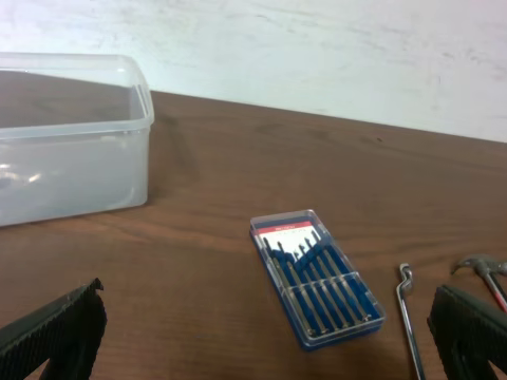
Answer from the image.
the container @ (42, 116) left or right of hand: left
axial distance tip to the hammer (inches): 8.0
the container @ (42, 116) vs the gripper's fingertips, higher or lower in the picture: higher
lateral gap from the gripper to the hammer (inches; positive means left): -8.6
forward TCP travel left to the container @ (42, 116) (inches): 12.2
